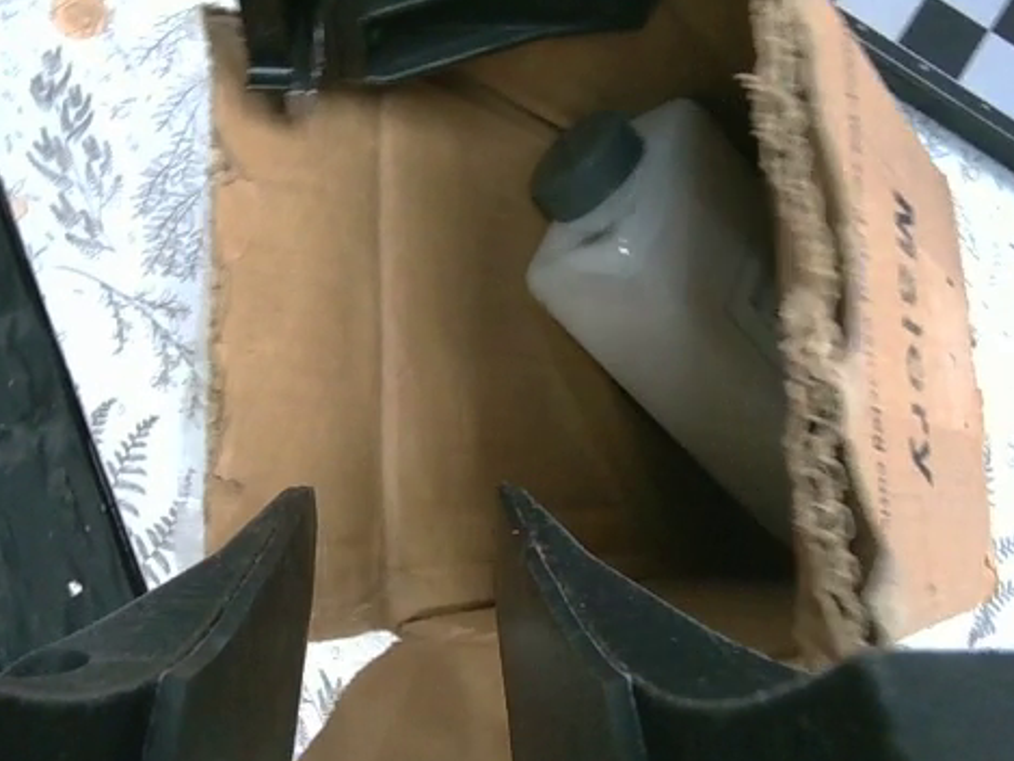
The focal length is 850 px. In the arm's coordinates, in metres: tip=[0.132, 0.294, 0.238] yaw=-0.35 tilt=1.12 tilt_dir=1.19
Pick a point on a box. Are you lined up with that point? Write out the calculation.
Box: pixel (398, 377)
Spot straight below the gripper: (390, 539)
Offset right in the image ≈ 0.002 m
Offset up in the image ≈ 0.043 m
Image right, in the arm's axes = (cos(yaw), sin(yaw)) = (cos(-0.35), sin(-0.35)) = (0.939, -0.343)
Image up, in the arm's axes = (-sin(yaw), cos(yaw)) = (0.343, 0.939)
Move = offset right · image right + offset up · image up = 0.002 · (0.939, -0.343) + 0.043 · (0.343, 0.939) = (0.017, 0.040) m
Target = tip + move = (0.132, 0.294) + (0.017, 0.040) = (0.149, 0.334) m
Length of the move = √(0.017² + 0.040²) = 0.043 m
Lined up (within 0.02 m)? 0.043 ≥ 0.02, so no
